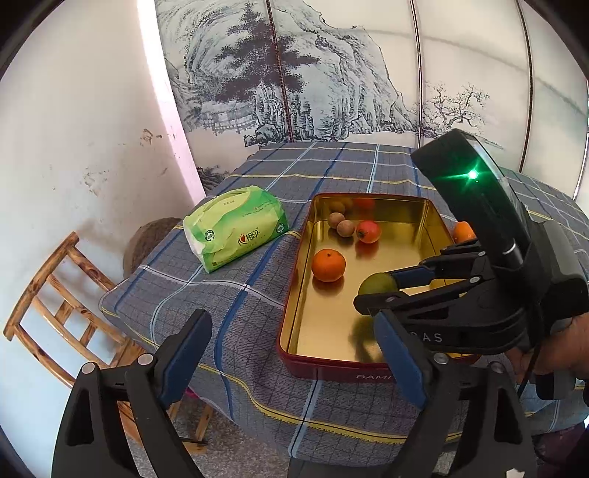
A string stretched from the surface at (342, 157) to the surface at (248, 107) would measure 46.7 centimetres.
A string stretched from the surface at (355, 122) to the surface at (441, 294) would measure 78.0 centimetres.
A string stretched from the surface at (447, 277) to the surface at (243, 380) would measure 20.4 centimetres.
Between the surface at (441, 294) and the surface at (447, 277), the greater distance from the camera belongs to the surface at (447, 277).
